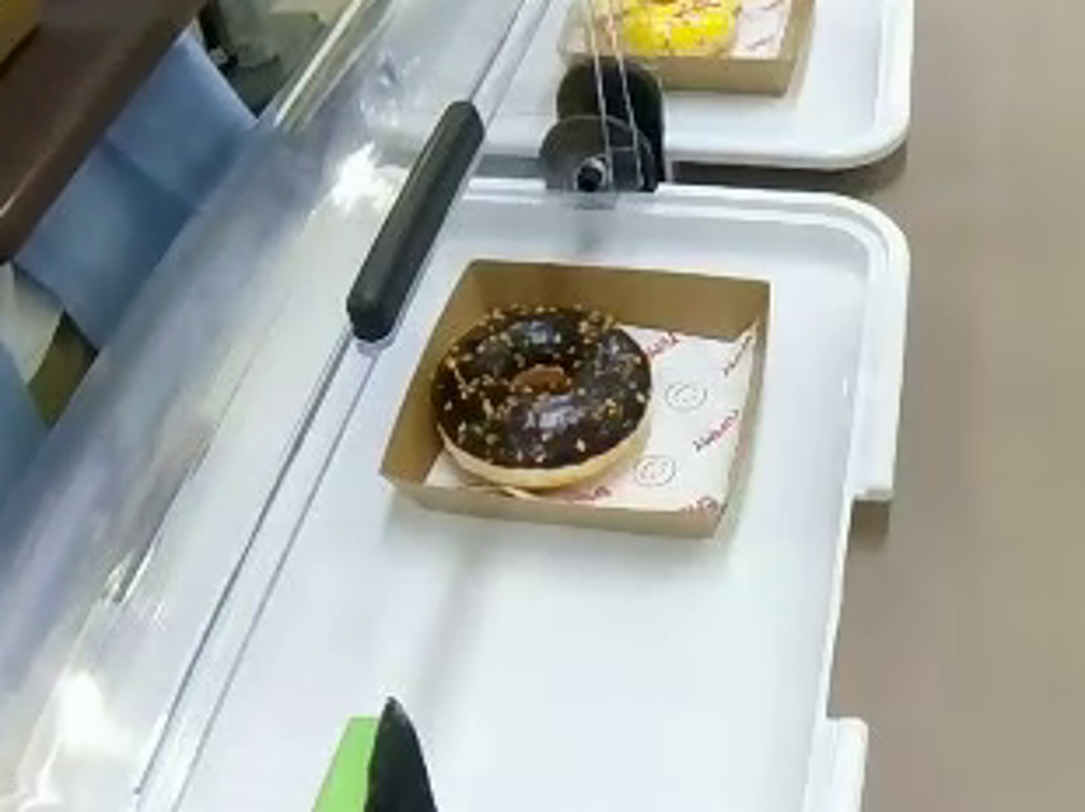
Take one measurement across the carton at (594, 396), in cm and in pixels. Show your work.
Physical size ≈ 15.1 cm
Edge pixels: (412, 378), (753, 412)
Apparent size = √((753 - 412)² + (412 - 378)²) = 343 px
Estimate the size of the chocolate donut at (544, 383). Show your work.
Physical size ≈ 9.6 cm
Edge pixels: (432, 397), (649, 397)
Apparent size = 649 - 432 = 217 px
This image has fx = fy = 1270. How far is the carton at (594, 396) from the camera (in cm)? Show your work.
Depth = focal length · physical size / apparent size = 1270 · 15.1 / 343 = 55.9 cm
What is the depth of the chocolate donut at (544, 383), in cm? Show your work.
Depth = focal length · physical size / apparent size = 1270 · 9.6 / 217 = 56.2 cm
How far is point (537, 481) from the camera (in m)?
0.511
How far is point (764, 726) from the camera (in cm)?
44.4
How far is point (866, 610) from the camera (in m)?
0.502
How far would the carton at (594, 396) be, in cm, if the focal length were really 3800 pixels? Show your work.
Depth = focal length · physical size / apparent size = 3800 · 15.1 / 343 = 167.3 cm
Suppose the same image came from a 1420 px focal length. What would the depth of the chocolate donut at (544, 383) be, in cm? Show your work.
Depth = focal length · physical size / apparent size = 1420 · 9.6 / 217 = 62.8 cm
